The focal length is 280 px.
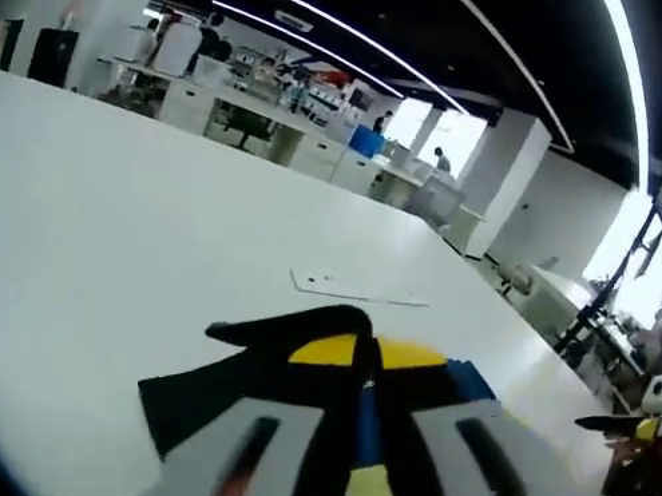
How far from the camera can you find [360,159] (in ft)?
7.915

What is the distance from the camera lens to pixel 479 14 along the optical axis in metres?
1.772

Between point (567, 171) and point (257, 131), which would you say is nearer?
point (257, 131)

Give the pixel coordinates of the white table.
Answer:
[84,238]

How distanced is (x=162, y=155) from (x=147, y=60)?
1.831 meters

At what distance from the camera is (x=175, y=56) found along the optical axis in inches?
59.02

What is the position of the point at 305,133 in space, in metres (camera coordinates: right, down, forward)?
(-0.227, -0.944, 2.195)

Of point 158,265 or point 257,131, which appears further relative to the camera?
point 257,131

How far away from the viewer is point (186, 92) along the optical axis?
1660 mm

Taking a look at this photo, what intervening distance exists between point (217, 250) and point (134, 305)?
0.558 feet

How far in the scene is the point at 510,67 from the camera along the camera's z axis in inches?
103.60

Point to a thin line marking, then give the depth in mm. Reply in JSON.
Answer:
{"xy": [357, 292], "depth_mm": 482}

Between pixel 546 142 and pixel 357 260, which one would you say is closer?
pixel 357 260

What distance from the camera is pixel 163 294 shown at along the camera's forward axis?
279 millimetres

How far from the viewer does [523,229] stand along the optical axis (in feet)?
14.206

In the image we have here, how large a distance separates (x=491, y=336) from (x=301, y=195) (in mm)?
603

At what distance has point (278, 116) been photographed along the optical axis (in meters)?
2.204

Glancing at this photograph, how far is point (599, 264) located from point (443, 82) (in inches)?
180.15

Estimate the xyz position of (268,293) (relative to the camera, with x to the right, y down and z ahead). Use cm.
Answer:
(-8.6, 6.3, 37.7)
